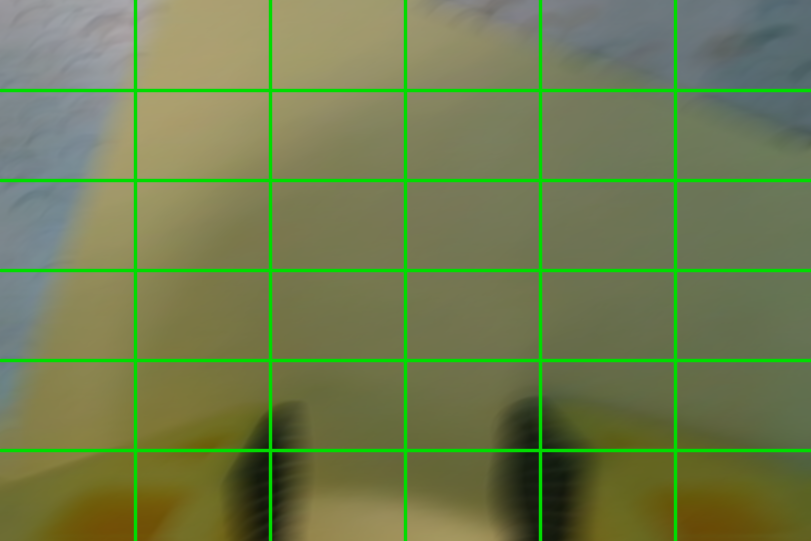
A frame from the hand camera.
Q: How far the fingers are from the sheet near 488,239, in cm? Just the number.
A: 2.8
